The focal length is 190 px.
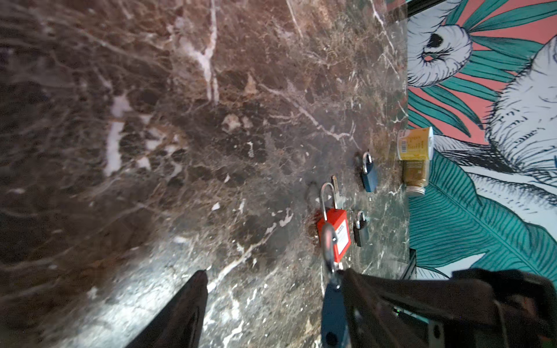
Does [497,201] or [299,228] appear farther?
[497,201]

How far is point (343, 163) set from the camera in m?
0.279

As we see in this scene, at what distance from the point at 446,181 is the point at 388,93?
0.359 metres

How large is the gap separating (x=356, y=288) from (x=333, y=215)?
165 millimetres

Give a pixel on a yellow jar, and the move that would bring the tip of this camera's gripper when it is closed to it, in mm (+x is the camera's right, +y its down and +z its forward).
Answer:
(414, 144), offset (336, -102, 367)

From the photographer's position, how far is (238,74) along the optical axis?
0.152 metres

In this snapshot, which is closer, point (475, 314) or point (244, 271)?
point (475, 314)

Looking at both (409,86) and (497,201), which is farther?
(409,86)

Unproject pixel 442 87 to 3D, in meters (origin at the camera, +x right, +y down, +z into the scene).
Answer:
(0.507, -0.224, 0.580)

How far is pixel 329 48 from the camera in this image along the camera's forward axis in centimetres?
25.2

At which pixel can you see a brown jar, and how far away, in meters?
[415, 176], 0.503 meters

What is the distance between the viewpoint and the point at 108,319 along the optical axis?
9.8 cm

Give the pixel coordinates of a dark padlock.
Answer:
[360, 230]

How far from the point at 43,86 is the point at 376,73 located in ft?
1.444

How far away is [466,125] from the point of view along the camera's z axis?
0.550 meters

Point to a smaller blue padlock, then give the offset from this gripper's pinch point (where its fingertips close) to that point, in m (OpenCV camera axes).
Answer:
(369,179), offset (0.159, -0.033, 0.225)

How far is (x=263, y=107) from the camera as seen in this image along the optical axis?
0.560 feet

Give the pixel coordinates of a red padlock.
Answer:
(339, 230)

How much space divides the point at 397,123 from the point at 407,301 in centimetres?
48.0

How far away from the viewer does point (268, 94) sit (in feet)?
0.574

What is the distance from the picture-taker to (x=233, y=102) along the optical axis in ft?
0.489

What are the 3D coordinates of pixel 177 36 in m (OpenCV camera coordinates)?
(-0.059, -0.076, 0.121)
